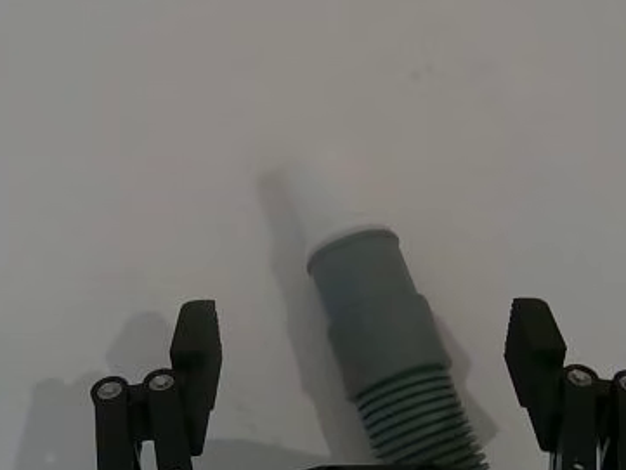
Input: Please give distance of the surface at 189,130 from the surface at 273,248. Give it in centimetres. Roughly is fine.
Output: 5
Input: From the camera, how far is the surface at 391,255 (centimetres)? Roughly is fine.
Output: 19
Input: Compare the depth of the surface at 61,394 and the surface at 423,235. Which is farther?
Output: surface at 423,235
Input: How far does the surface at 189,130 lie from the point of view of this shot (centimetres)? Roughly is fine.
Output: 22
